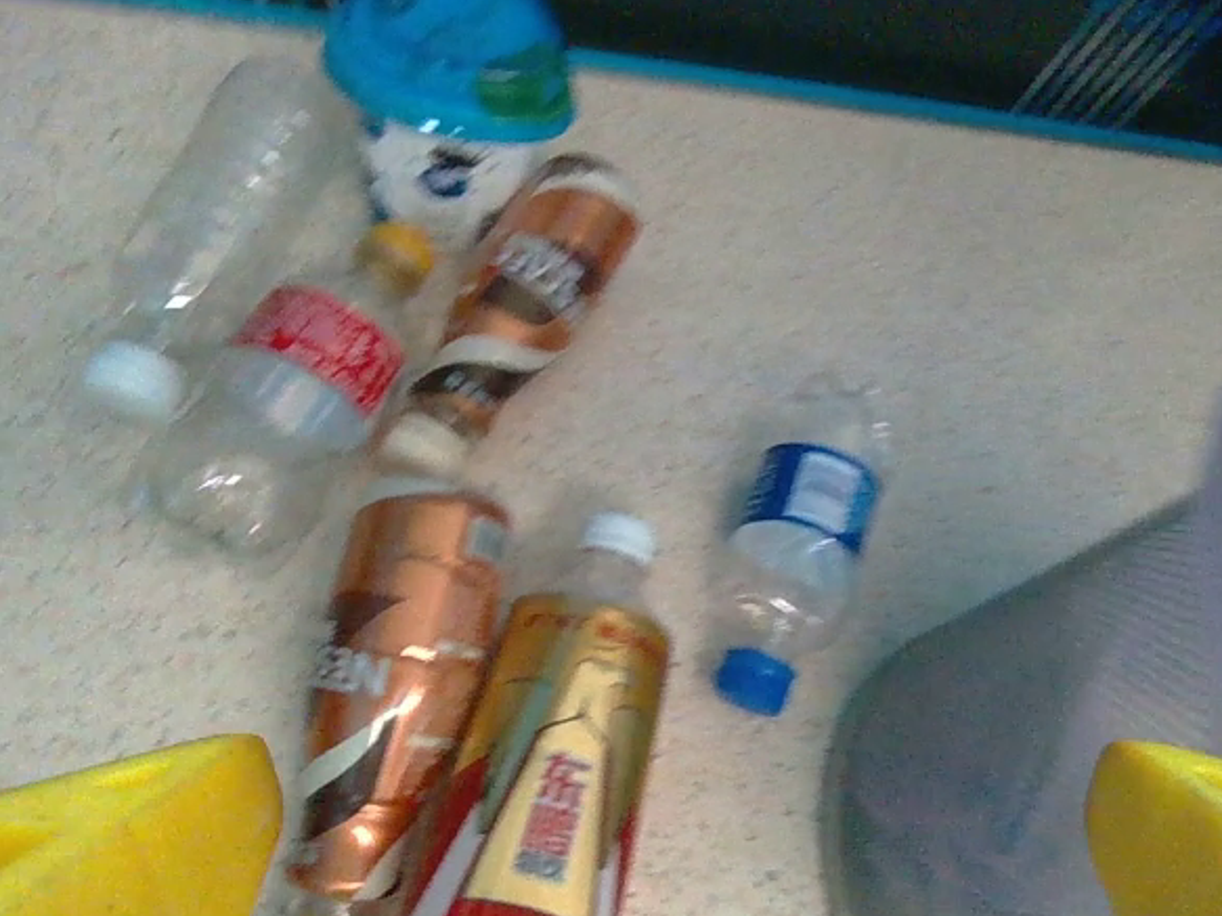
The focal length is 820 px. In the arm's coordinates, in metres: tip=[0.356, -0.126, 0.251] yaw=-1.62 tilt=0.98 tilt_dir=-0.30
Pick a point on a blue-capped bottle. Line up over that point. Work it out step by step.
Blue-capped bottle: at (797, 543)
Going straight down, the gripper lands at: (475, 849)
Error right in the image ≈ 0.120 m
Error up in the image ≈ 0.121 m
Image right, in the arm's axes = (cos(yaw), sin(yaw)) = (cos(-1.62), sin(-1.62)) = (-0.049, -0.999)
Image up, in the arm's axes = (-sin(yaw), cos(yaw)) = (0.999, -0.049)
Move = error right × image right + error up × image up = 0.120 × (-0.049, -0.999) + 0.121 × (0.999, -0.049) = (0.115, -0.126) m
New position = tip + move = (0.356, -0.126) + (0.115, -0.126) = (0.471, -0.252) m
Length of the move = √(0.115² + (-0.126)²) = 0.171 m
Lined up to begin with (within 0.02 m)? 0.171 ≥ 0.02, so no
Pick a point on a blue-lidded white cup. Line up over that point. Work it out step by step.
Blue-lidded white cup: at (455, 76)
Going straight down, the gripper lands at: (475, 849)
Error right in the image ≈ -0.044 m
Error up in the image ≈ 0.273 m
Image right, in the arm's axes = (cos(yaw), sin(yaw)) = (cos(-1.62), sin(-1.62)) = (-0.049, -0.999)
Image up, in the arm's axes = (-sin(yaw), cos(yaw)) = (0.999, -0.049)
Move = error right × image right + error up × image up = -0.044 × (-0.049, -0.999) + 0.273 × (0.999, -0.049) = (0.275, 0.031) m
New position = tip + move = (0.356, -0.126) + (0.275, 0.031) = (0.631, -0.095) m
Length of the move = √(0.275² + 0.031²) = 0.277 m
Lined up to begin with (within 0.02 m)? 0.277 ≥ 0.02, so no
